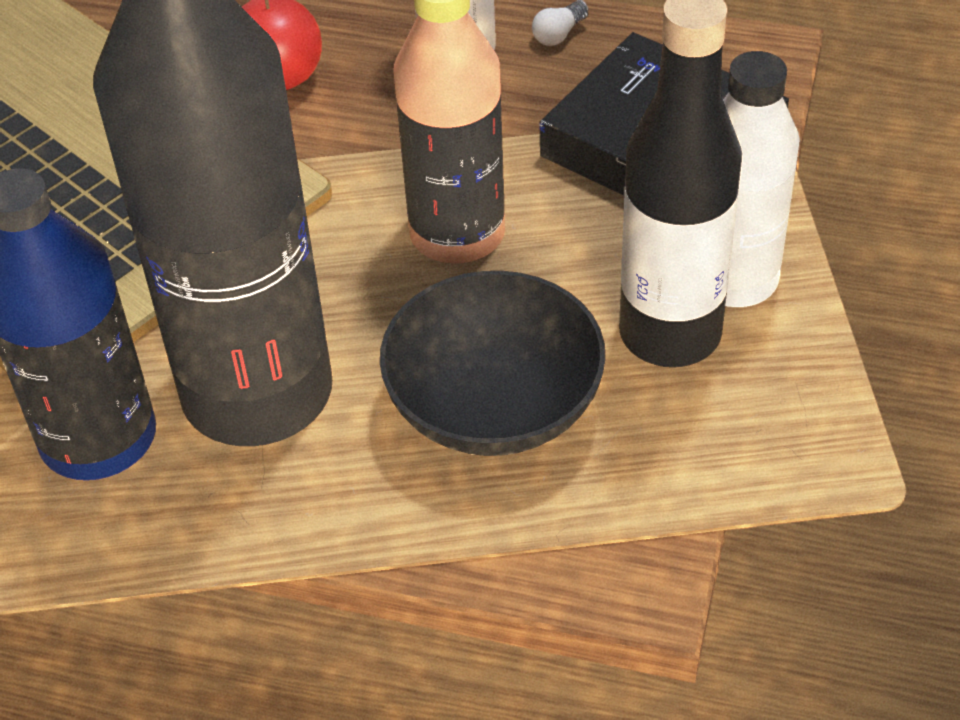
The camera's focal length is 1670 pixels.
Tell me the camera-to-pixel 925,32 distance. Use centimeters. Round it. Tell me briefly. Its depth is about 236 centimeters.
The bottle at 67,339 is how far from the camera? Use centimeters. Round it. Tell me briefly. Close to 83 centimeters.
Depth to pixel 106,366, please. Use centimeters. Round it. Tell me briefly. Pixel 106,366 sits about 86 centimeters away.
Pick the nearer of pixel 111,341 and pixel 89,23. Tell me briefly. Pixel 111,341 is closer.
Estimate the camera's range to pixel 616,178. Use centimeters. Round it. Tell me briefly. It's roughly 104 centimeters from the lens.
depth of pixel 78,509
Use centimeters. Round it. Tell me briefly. I'd estimate 91 centimeters.
